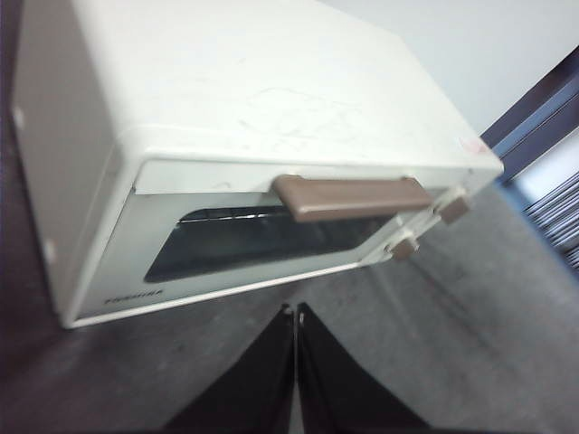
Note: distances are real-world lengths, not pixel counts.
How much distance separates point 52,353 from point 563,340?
29.06 inches

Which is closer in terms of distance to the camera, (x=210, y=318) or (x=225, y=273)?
(x=225, y=273)

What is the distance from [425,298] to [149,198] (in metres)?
0.45

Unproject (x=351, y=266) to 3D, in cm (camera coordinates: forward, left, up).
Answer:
(48.1, -6.5, -5.7)

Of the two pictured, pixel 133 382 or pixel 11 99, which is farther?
pixel 11 99

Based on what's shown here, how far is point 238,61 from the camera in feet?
0.81

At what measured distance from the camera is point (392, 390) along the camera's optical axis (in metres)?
0.43

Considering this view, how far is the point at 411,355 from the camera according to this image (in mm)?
473

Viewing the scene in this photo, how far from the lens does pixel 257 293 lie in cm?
41.1

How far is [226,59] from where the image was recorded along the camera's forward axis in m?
0.24

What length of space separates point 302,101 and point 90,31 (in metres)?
0.12

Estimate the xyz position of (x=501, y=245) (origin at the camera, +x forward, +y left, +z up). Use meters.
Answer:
(0.777, -0.386, -0.053)

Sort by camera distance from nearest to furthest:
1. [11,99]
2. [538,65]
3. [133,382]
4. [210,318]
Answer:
[133,382] → [210,318] → [11,99] → [538,65]

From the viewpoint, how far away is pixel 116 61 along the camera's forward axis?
0.19 meters

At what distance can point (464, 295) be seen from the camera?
61.0 cm

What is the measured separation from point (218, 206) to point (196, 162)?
0.04 m

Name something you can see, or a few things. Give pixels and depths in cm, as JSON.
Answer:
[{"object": "oven", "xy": [272, 100], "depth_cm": 23.9}, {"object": "handle", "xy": [353, 195], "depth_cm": 25.1}]

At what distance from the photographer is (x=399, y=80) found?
383mm
